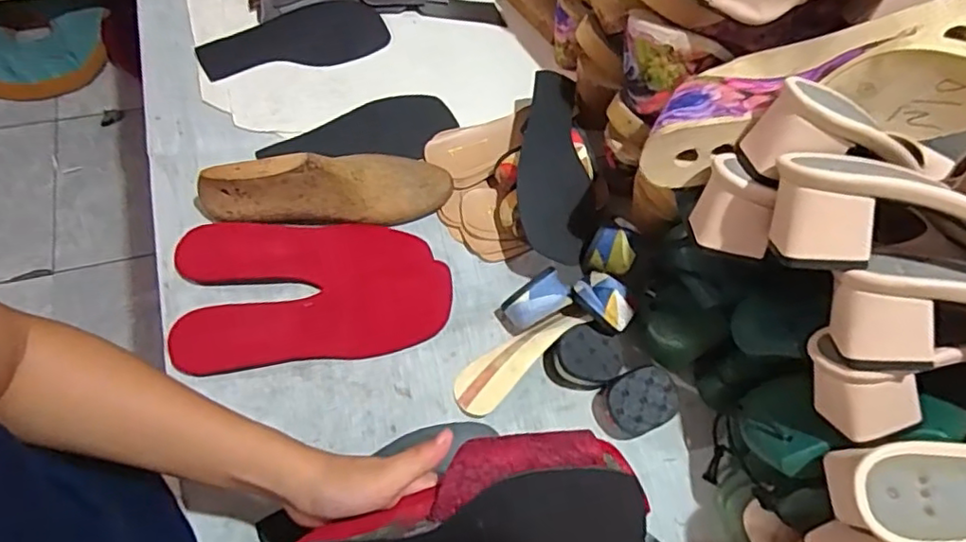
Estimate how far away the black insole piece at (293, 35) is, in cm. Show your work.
Opposite edges: (200, 66), (383, 20)
True span ≈ 21.6 cm
Span in the image = √((383 - 200)² + (66 - 20)²) = 189 px
Focal length ≈ 610 px
Depth = focal length · true span / span in the image = 610 · 21.6 / 189 = 69.7 cm
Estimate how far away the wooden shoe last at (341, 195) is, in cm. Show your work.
Opposite edges: (196, 185), (453, 192)
True span ≈ 24.6 cm
Span in the image = √((453 - 196)² + (192 - 185)²) = 257 px
Depth = focal length · true span / span in the image = 610 · 24.6 / 257 = 58.4 cm
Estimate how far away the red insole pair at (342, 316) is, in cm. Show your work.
Opposite edges: (176, 320), (447, 320)
True span ≈ 25.0 cm
Span in the image = 447 - 176 = 271 px
Depth = focal length · true span / span in the image = 610 · 25.0 / 271 = 56.3 cm
